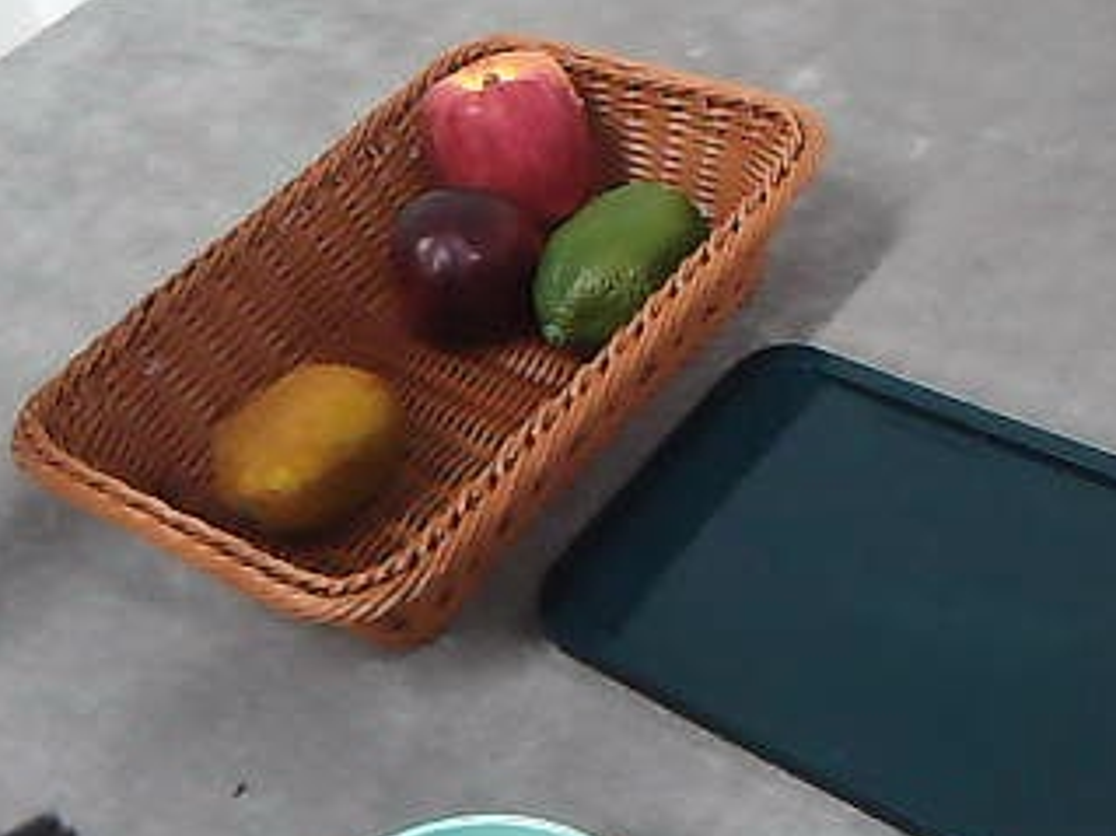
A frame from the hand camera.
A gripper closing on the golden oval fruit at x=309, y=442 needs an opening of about 7 cm.
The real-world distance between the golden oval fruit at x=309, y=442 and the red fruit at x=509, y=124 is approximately 17 cm.
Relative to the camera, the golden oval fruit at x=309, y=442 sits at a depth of 55 cm.
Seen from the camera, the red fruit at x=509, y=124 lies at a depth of 64 cm.
